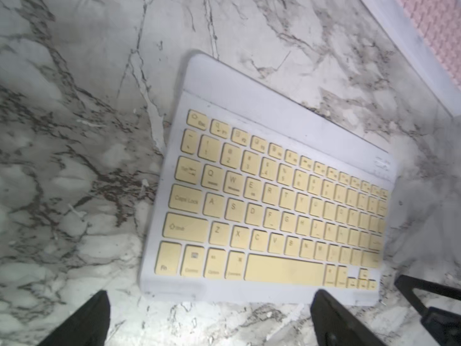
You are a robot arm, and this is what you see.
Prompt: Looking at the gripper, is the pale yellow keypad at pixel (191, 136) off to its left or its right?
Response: left

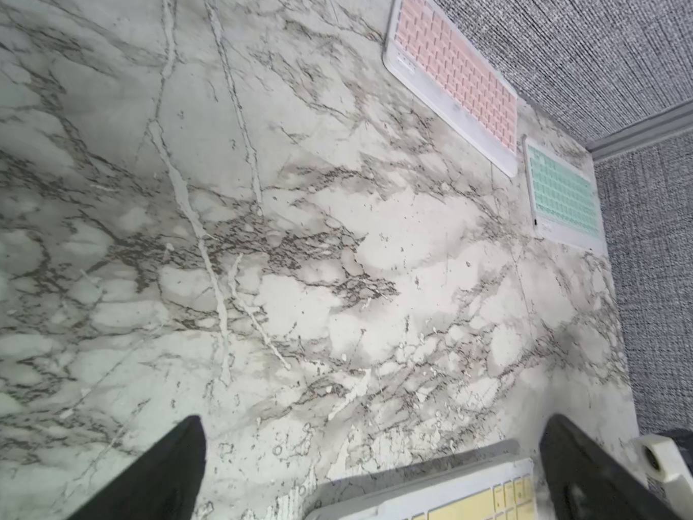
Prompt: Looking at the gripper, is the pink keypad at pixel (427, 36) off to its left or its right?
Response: right

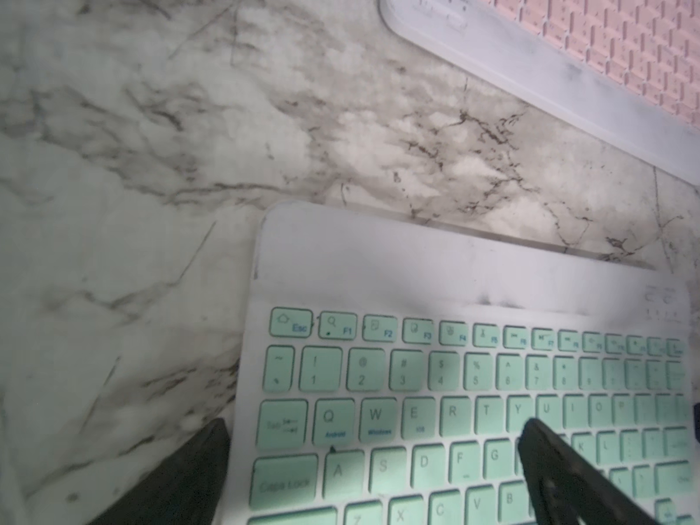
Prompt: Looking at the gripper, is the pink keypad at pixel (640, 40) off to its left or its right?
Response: right

